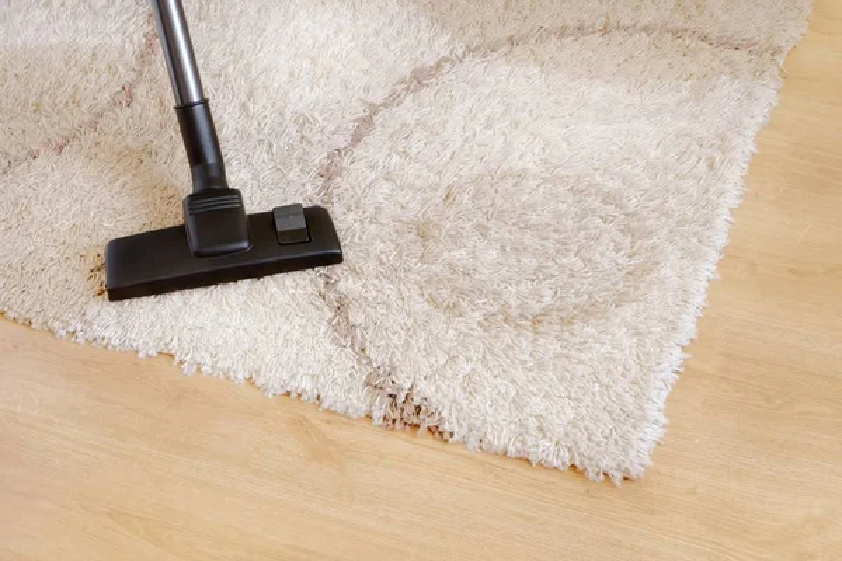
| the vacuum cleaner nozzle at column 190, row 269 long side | 0.27 meters |
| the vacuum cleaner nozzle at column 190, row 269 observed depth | 1.43 meters |
